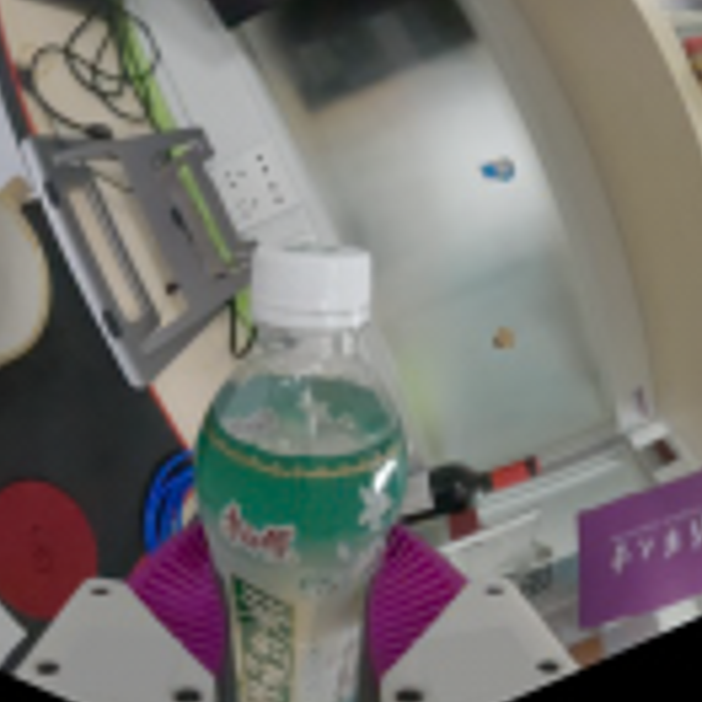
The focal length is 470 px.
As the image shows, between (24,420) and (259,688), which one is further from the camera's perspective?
(24,420)

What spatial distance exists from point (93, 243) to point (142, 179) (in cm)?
7.8

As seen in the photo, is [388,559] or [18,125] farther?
[18,125]

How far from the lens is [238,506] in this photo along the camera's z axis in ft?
0.320

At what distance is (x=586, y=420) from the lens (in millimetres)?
572

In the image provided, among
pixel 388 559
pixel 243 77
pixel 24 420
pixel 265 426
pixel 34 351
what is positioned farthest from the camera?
pixel 243 77

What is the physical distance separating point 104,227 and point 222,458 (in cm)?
34.1

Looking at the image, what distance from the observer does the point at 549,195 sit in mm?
490

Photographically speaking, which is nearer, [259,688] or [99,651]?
[99,651]

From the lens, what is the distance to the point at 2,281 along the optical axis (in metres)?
0.190

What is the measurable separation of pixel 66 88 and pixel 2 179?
17.3cm

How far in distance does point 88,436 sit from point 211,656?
255 millimetres

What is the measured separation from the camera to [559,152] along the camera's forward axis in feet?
1.504

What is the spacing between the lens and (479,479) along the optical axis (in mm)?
539

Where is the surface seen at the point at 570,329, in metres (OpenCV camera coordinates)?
(0.275, -0.023, 0.537)

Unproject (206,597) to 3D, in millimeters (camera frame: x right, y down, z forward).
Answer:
(-33, 60, 97)

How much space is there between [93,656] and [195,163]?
1.498 feet

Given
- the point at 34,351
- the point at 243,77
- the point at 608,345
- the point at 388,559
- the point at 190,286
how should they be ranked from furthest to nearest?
the point at 608,345
the point at 243,77
the point at 190,286
the point at 34,351
the point at 388,559

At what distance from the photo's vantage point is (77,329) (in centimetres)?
30.0

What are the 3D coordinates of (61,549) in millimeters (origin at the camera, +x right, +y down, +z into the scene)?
(-169, 124, 224)

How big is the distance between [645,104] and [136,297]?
18.21 inches

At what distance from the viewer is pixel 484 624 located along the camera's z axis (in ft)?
0.278

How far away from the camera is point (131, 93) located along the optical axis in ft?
1.495
